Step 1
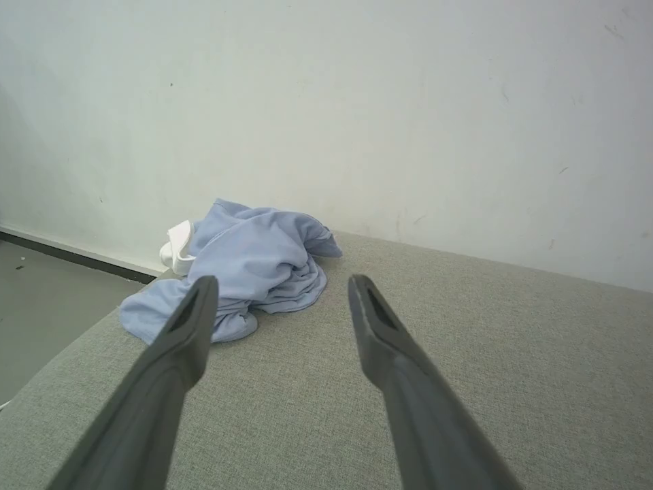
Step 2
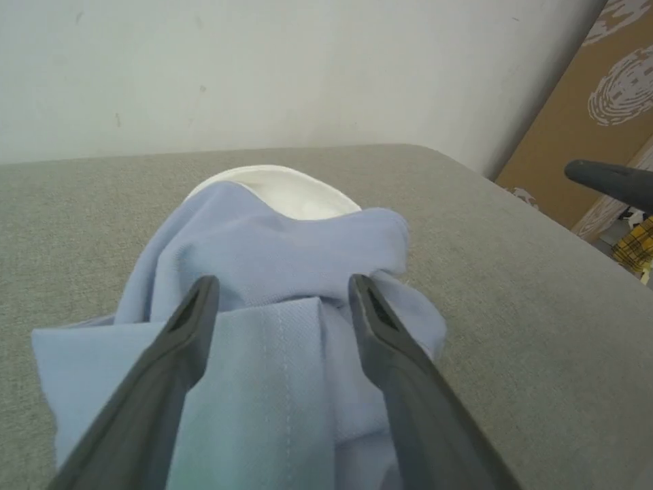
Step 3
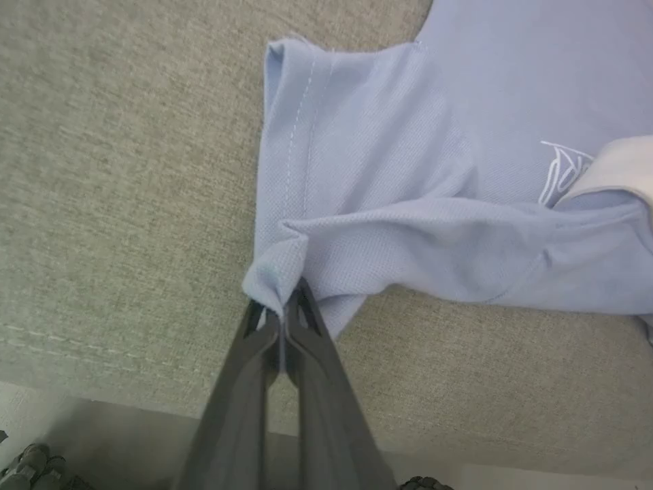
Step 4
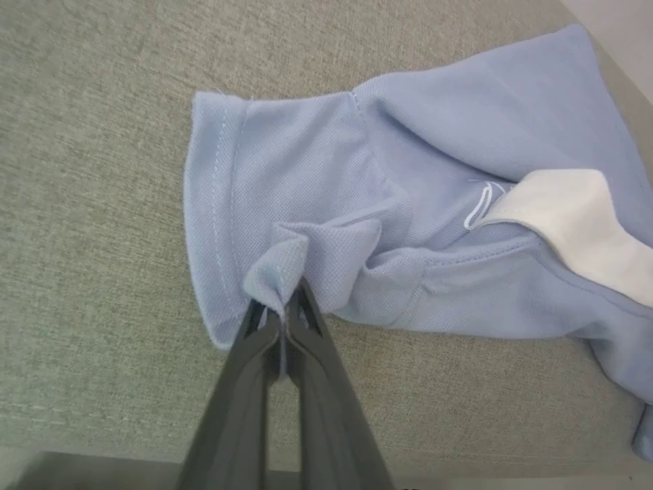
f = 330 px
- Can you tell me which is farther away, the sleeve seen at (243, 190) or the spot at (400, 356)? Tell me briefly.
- It's the spot at (400, 356).
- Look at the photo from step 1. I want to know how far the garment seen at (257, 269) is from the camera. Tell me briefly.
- I'd say 31.8 centimeters.
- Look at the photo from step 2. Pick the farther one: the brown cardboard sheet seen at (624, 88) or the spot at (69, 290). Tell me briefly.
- I'd go with the brown cardboard sheet seen at (624, 88).
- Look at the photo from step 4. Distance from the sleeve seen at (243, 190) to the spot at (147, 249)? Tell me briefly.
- Straight line: 4.2 centimeters.
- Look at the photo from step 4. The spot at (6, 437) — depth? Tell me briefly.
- I'd say 10.4 centimeters.
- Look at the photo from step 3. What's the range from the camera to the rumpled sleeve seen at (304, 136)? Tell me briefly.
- 12.1 centimeters from the camera.
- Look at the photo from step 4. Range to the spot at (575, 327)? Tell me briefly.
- 21.4 centimeters from the camera.
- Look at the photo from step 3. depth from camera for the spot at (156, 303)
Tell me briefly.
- Roughly 11.1 centimeters.
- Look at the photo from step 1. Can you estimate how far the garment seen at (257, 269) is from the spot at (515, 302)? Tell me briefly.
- Straight line: 29.4 centimeters.
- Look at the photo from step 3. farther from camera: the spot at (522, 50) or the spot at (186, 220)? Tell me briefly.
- The spot at (522, 50) is further away.
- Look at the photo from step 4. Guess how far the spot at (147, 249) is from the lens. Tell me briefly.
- That's 11.9 centimeters.
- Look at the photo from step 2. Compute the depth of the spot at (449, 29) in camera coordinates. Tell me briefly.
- 64.7 centimeters or so.
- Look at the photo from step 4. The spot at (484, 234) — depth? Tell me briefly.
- Roughly 17.0 centimeters.
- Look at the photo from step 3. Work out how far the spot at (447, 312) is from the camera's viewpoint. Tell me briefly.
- It's roughly 16.2 centimeters from the lens.
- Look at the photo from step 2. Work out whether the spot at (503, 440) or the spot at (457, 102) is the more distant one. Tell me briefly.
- My answer is the spot at (457, 102).
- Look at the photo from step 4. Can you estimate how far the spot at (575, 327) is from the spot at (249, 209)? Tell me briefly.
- They're about 21.0 centimeters apart.
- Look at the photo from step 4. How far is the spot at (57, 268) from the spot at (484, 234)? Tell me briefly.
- About 18.1 centimeters.
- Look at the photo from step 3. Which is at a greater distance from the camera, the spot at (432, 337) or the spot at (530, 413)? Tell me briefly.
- It would be the spot at (530, 413).
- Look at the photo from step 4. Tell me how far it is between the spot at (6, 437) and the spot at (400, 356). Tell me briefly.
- About 16.5 centimeters.
